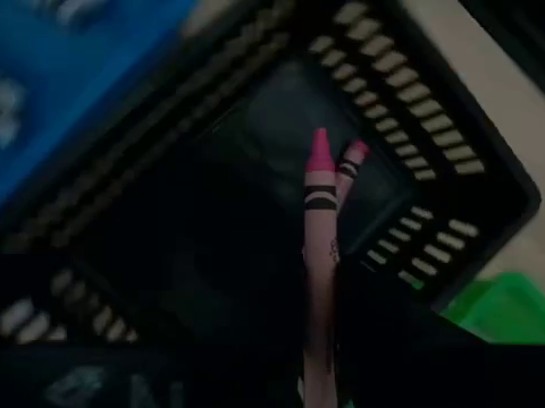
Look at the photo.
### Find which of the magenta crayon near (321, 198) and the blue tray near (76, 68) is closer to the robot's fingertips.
magenta crayon

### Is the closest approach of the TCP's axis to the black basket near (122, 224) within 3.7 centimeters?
nope

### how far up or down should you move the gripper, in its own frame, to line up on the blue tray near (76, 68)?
5.8 centimeters up

